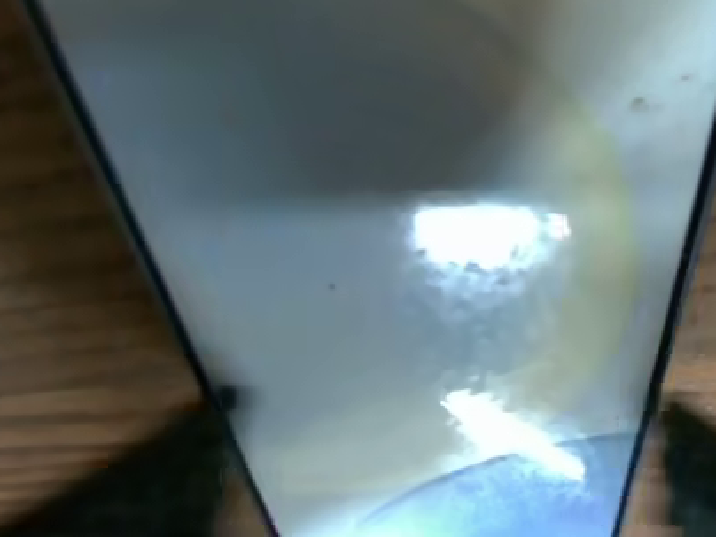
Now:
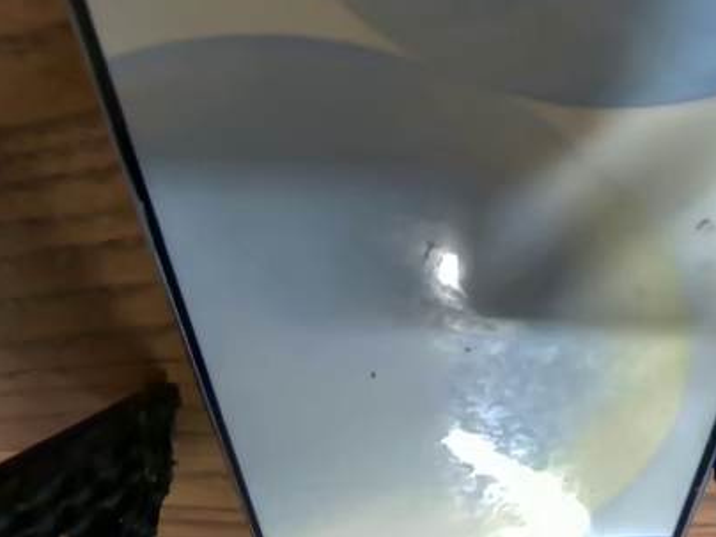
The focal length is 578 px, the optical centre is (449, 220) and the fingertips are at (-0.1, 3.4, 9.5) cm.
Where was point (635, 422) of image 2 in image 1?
[590, 318]
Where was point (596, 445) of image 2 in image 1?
[557, 344]
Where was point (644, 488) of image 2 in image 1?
[607, 382]
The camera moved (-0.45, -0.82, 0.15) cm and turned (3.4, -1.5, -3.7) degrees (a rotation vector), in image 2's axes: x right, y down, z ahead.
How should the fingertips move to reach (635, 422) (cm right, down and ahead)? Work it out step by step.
Match in image 1: (590, 318)
Lens distortion: small
Without the rotation = (590, 318) rotated by (-3.4, 1.5, 3.7) degrees = (600, 364)
Shift in y = 364 - 422 = -58 px
Pixels from centre = 364 - 220 = 144 px
Depth = (focal length * move down - pixels from centre * move ahead) / shift = (578 * (-0.82) - 144 * 0.15) / (-58) = (-473.96 - 21.6) / (-58) = -495.56 / (-58) = 8.5 cm
Right of the camera = (x - centre x) * depth / focal length = (635 - 449) * 8.5 / 578 = 2.7 cm
Down from the camera = (y - centre y) * depth / focal length = (422 - 220) * 8.5 / 578 = 3.0 cm
Offset = (right, down, depth) - fingertips = (2.7, 3.0, 8.5) - (-0.1, 3.4, 9.5) = (2.8, -0.4, -1.0) cm
Between the fingers? maybe
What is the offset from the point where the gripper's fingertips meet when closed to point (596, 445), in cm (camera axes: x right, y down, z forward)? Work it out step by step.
Match in image 1: (557, 344)
Lens distortion: small
Without the rotation = (557, 344) rotated by (-3.4, 1.5, 3.7) degrees = (565, 388)
Shift in y = 388 - 445 = -57 px
Pixels from centre = 388 - 220 = 168 px
Depth = (focal length * move down - pixels from centre * move ahead) / shift = (578 * (-0.82) - 168 * 0.15) / (-57) = (-473.96 - 25.2) / (-57) = -499.16 / (-57) = 8.8 cm
Right of the camera = (x - centre x) * depth / focal length = (596 - 449) * 8.8 / 578 = 2.2 cm
Down from the camera = (y - centre y) * depth / focal length = (445 - 220) * 8.8 / 578 = 3.4 cm
Offset = (right, down, depth) - fingertips = (2.2, 3.4, 8.8) - (-0.1, 3.4, 9.5) = (2.3, 0.0, -0.7) cm
Between the fingers? maybe
